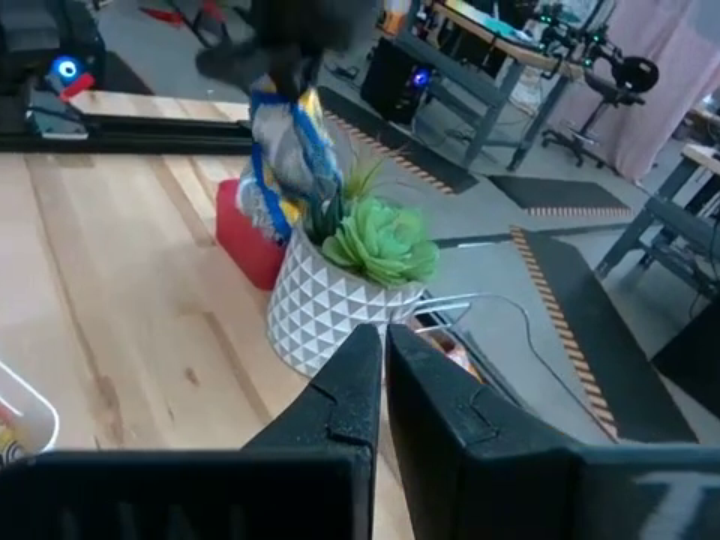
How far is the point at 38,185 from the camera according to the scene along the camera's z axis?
531 mm

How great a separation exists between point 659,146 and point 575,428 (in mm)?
3818

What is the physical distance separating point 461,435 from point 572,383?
2268mm

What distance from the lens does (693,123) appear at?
4.80 meters

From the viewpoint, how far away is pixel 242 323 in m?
0.48

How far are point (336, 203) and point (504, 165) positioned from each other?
3.93 m

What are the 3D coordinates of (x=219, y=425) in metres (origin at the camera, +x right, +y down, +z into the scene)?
(-0.113, 0.124, 0.388)

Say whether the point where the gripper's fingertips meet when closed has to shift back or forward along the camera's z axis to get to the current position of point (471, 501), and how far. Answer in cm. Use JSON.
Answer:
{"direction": "back", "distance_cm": 5.0}

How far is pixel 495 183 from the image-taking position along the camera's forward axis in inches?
143.61

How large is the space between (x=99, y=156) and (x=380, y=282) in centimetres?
44.2

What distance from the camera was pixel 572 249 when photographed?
125.67 inches

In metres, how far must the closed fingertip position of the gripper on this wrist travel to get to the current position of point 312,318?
0.32

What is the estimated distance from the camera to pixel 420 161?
3.48m

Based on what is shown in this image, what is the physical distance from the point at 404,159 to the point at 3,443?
328.9 cm

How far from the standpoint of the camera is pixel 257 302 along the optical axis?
0.51 metres

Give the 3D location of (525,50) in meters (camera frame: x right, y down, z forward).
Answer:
(1.076, -1.431, 3.185)

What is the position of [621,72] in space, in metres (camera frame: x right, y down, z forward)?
(1.982, -1.496, 3.726)

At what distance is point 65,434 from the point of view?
33.8 cm

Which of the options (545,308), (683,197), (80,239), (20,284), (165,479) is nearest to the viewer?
(165,479)

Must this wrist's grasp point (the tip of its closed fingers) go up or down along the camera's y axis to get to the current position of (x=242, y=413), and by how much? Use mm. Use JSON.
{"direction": "down", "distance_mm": 101}

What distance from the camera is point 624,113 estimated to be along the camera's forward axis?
474.8cm

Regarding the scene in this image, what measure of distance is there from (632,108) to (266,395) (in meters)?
5.29

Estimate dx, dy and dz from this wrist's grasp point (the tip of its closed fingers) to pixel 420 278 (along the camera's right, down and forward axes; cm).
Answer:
(4.4, -1.1, 30.4)

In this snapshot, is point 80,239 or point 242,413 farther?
point 80,239

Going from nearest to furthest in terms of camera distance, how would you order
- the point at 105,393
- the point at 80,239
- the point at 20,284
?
the point at 105,393, the point at 20,284, the point at 80,239

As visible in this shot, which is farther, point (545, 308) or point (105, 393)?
point (545, 308)

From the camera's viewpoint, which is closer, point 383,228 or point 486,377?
point 383,228
